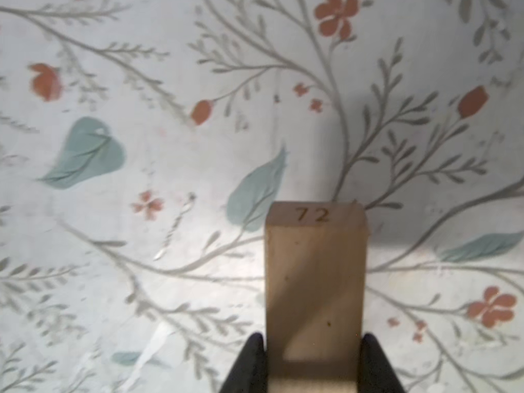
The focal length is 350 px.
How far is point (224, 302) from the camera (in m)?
0.13
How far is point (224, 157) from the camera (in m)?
0.12
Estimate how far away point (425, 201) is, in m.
0.11
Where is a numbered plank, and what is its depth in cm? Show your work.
Pixel: (316, 234)
Edges: (266, 336), (360, 336)
Apparent size = 360 − 266 = 94 px
Real size ≈ 2.3 cm
Depth = focal length × real size ÷ apparent size = 350 × 2.3 ÷ 94 = 8.6 cm
